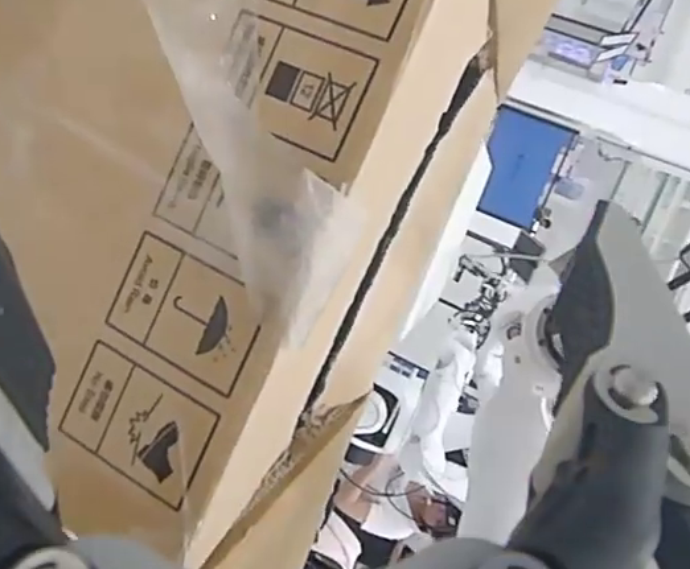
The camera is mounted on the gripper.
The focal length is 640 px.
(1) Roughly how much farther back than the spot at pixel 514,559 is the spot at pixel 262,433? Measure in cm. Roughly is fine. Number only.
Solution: 14
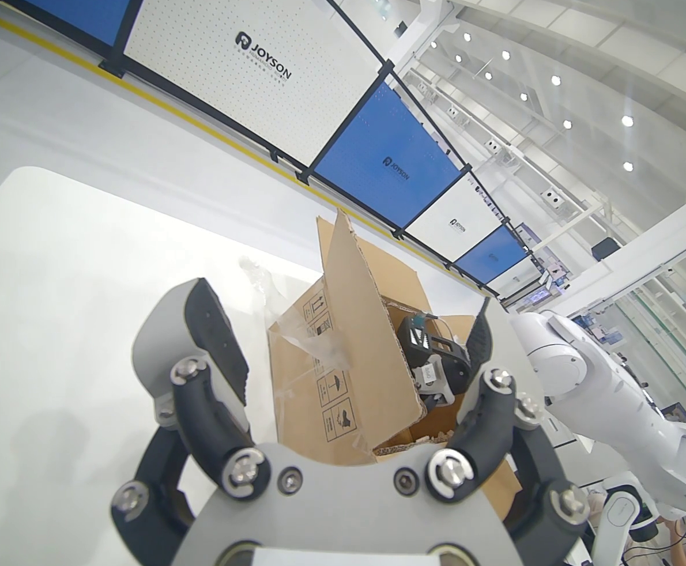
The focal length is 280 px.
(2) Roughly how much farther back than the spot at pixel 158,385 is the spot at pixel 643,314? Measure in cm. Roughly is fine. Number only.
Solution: 473
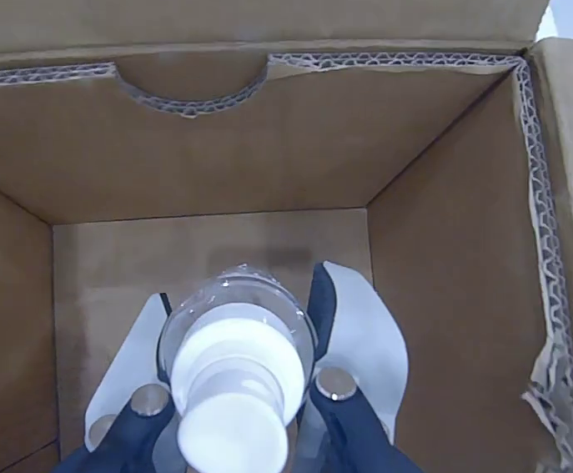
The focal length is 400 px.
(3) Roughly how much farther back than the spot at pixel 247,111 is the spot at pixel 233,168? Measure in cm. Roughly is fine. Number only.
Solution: 5
